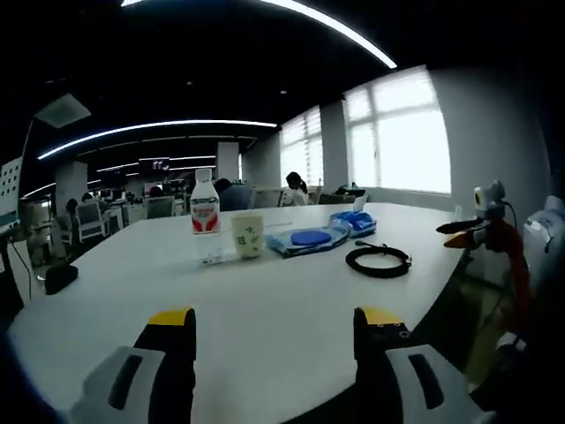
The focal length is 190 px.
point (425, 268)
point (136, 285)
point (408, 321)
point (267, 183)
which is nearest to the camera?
point (408, 321)

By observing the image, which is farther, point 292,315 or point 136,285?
point 136,285

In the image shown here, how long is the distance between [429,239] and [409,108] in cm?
238.0

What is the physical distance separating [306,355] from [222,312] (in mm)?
111

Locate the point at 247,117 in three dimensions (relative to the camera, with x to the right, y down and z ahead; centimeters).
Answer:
(-84.0, -282.3, 428.9)

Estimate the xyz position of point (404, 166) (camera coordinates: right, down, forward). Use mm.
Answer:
(1648, -765, 1976)

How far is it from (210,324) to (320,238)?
1.098 ft

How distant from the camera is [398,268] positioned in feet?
0.847

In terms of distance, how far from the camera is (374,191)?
2.481 metres

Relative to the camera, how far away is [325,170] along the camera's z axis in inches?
135.79

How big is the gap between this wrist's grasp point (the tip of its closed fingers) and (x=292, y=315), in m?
0.085

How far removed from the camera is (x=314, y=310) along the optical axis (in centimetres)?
19.8

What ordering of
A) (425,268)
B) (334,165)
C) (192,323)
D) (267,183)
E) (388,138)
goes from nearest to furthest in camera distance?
(192,323), (425,268), (388,138), (334,165), (267,183)

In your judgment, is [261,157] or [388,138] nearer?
[388,138]

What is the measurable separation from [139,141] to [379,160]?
5973 millimetres

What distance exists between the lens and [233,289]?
250 millimetres

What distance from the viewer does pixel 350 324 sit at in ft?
0.545

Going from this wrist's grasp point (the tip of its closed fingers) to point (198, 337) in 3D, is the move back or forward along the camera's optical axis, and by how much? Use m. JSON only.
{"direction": "forward", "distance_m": 0.024}

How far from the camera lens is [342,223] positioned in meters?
0.524

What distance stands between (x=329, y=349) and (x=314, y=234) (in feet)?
1.156

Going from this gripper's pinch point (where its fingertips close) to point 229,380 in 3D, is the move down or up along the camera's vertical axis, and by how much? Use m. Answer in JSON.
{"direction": "down", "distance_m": 0.069}

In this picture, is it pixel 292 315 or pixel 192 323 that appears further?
pixel 292 315

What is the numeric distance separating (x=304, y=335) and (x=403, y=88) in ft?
9.819

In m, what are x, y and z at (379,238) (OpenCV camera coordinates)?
(0.280, 0.040, 0.474)

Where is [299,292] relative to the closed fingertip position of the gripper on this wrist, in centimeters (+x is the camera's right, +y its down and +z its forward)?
(3.0, 4.1, 11.5)

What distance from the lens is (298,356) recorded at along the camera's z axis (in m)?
0.131

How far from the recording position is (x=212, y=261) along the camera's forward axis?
1.100 feet
